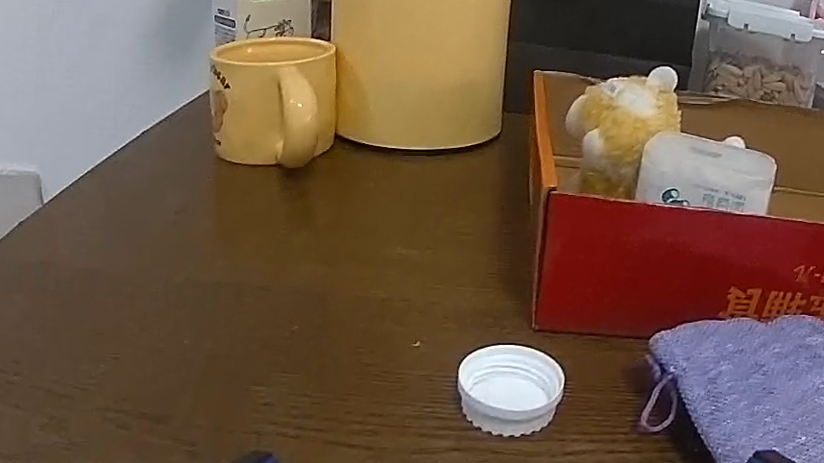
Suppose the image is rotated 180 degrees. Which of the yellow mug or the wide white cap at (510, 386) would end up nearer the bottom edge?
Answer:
the yellow mug
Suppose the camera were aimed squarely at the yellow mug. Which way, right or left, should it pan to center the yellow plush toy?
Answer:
right
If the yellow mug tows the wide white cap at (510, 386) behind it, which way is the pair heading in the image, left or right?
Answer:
left
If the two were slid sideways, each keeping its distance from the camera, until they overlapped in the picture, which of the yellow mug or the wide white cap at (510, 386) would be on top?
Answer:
the wide white cap
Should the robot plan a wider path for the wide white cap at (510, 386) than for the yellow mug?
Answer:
no
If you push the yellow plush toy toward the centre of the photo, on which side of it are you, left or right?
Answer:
right
